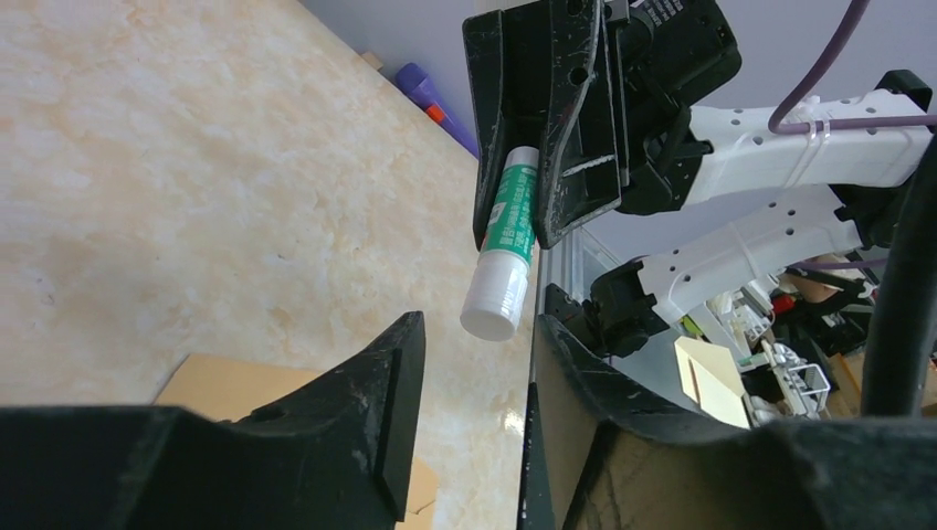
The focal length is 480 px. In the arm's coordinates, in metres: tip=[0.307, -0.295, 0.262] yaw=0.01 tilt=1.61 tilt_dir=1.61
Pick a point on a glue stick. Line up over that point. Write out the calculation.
Glue stick: at (493, 306)
Where the gripper would land: (226, 508)
Error right in the picture ≈ 0.005 m
Error up in the picture ≈ 0.008 m
Picture right, in the arm's axes = (cos(yaw), sin(yaw)) = (cos(0.01), sin(0.01)) = (1.000, 0.010)
Picture up, in the arm's axes = (-sin(yaw), cos(yaw)) = (-0.010, 1.000)
Move = error right · picture right + error up · picture up = 0.005 · (1.000, 0.010) + 0.008 · (-0.010, 1.000) = (0.005, 0.008) m
Goal = tip + move = (0.307, -0.295) + (0.005, 0.008) = (0.312, -0.287) m
Length of the move = √(0.005² + 0.008²) = 0.009 m
Already lined up (within 0.02 m)? 0.009 < 0.02, so yes
